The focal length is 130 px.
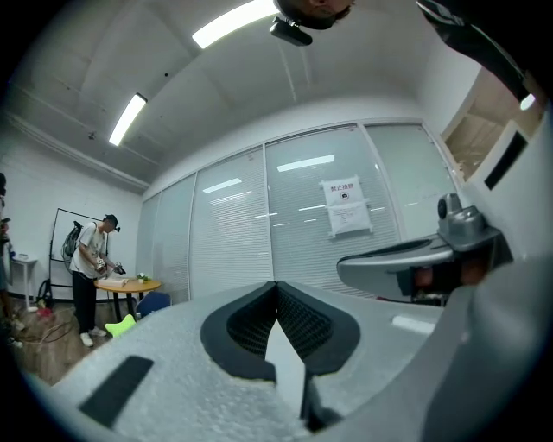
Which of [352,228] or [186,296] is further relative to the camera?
[186,296]

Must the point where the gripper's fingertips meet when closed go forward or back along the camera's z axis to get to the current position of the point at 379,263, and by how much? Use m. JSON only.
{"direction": "back", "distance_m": 0.031}

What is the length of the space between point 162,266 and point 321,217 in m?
2.323

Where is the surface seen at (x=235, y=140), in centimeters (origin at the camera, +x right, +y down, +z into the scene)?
(-58.4, -110.1, 161.2)

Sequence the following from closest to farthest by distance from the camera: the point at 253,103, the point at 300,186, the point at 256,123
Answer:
the point at 300,186, the point at 256,123, the point at 253,103

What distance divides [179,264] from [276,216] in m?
1.450

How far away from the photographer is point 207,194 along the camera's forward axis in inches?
60.04

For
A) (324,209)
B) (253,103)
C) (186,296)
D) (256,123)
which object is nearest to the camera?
(324,209)

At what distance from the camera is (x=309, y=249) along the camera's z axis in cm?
104.3

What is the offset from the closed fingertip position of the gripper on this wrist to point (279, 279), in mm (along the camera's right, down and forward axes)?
(9, 461, 948)

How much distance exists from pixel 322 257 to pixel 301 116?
1649 millimetres

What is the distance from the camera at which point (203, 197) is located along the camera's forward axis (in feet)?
5.066

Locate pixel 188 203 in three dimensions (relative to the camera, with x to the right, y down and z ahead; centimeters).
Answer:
(-123.4, -22.2, 161.2)

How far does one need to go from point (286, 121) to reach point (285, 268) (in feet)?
5.555

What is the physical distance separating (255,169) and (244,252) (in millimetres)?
887

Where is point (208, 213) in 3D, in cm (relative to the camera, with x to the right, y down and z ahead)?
(-81.7, -6.6, 144.8)

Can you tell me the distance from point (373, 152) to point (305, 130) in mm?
752

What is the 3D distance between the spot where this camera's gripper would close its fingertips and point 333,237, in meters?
1.002

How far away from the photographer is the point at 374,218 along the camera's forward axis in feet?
3.043

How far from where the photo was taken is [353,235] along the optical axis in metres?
0.957

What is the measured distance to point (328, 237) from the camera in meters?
1.015

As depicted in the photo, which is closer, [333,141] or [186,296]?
[333,141]

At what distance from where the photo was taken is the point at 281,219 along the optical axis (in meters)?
1.171

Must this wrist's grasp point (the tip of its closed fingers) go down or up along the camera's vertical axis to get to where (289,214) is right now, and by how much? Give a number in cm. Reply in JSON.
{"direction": "up", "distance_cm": 9.5}

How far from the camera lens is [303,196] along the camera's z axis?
1152 millimetres

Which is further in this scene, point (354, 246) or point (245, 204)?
point (245, 204)

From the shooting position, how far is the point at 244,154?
149.4 centimetres
